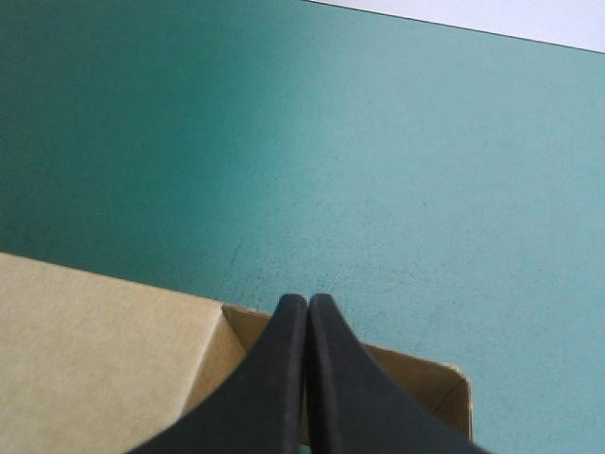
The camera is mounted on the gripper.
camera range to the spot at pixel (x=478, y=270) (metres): 0.395
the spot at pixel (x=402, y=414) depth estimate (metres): 0.069
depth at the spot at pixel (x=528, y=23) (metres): 0.500
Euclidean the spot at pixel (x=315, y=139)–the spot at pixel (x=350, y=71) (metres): 0.090
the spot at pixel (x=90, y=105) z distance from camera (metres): 0.472
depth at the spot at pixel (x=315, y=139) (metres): 0.452
